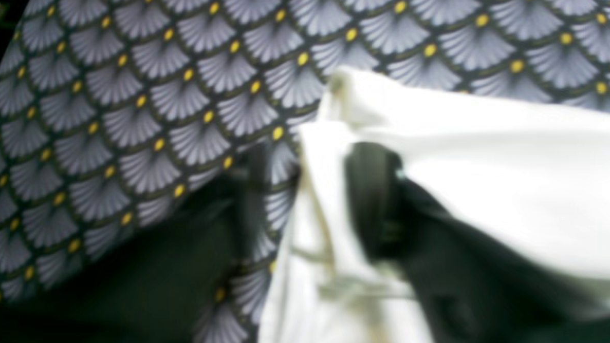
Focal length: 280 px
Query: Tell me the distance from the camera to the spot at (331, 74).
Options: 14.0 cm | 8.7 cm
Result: 14.0 cm
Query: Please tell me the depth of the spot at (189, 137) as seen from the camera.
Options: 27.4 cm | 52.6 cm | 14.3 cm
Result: 14.3 cm
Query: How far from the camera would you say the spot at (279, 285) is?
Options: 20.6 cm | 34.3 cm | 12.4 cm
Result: 12.4 cm
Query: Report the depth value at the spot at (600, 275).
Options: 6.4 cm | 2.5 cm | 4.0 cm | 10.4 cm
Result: 10.4 cm
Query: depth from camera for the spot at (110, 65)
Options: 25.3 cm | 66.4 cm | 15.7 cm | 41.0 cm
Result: 15.7 cm
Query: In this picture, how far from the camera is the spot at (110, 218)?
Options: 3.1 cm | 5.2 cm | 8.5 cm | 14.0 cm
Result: 14.0 cm
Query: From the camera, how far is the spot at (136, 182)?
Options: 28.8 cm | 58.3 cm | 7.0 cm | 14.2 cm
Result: 14.2 cm
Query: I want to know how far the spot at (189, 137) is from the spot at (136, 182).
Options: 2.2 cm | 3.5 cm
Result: 3.5 cm
